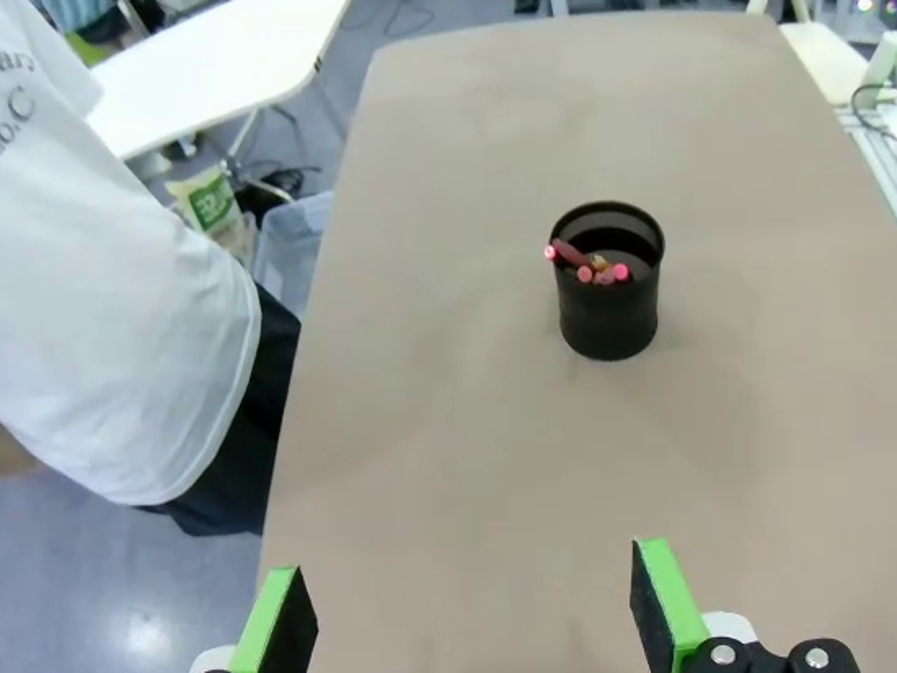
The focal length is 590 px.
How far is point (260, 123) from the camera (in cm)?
246.1
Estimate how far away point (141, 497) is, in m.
0.615
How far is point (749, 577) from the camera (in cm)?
37.0
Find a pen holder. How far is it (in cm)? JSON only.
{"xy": [609, 321], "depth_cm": 42.1}
